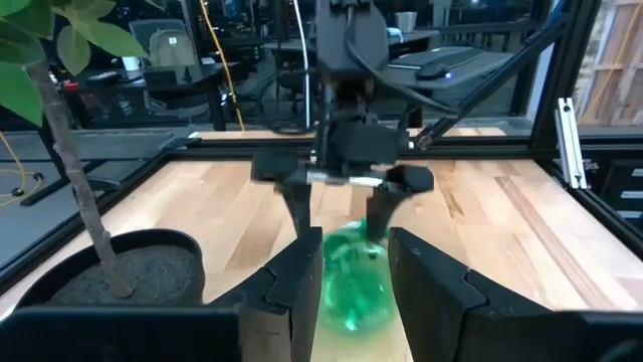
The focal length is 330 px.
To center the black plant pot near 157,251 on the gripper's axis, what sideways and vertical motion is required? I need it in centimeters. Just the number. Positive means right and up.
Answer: -15.9, -9.8
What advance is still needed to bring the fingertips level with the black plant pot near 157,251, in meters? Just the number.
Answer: 0.151
